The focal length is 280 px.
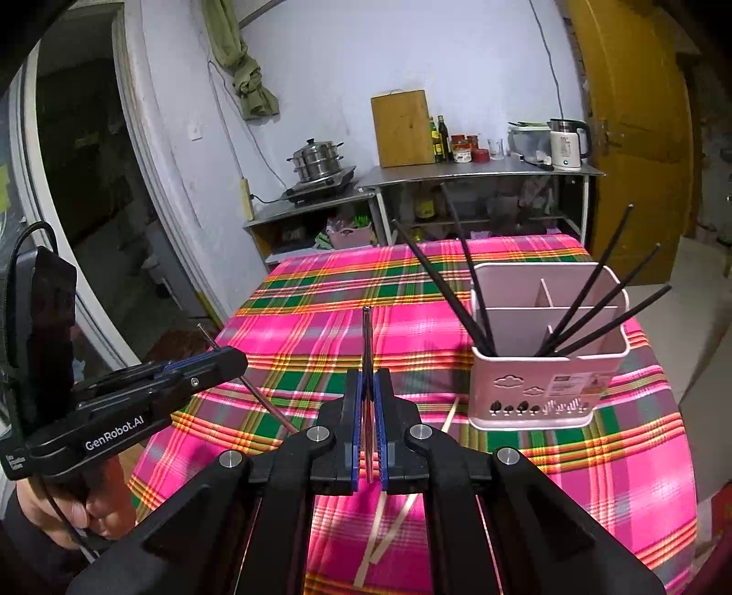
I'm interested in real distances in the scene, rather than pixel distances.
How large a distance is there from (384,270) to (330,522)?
18.49 inches

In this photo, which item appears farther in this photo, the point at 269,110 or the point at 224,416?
the point at 269,110

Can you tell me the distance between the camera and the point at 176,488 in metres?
0.26

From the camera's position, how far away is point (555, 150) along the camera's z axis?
89.3 centimetres

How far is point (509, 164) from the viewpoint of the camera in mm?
1103

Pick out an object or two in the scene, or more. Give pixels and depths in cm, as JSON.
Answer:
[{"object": "pink divided utensil holder", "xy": [544, 384], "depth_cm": 20.0}]

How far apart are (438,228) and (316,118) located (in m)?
1.01

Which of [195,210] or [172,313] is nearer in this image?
[195,210]

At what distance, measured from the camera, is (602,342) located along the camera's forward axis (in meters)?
0.20

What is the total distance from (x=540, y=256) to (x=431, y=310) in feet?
0.91

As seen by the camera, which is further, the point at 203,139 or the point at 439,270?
the point at 203,139

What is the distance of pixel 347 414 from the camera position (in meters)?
0.09

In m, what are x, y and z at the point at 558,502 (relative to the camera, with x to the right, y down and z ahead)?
(0.049, 0.049, 0.045)

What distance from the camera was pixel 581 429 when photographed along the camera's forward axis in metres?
0.21

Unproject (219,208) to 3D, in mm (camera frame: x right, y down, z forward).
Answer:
(-732, -504, 1225)

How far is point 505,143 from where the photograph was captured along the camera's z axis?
1.25 m

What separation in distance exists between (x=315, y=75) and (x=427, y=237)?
1242 millimetres

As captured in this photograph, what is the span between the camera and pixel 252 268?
150.7cm
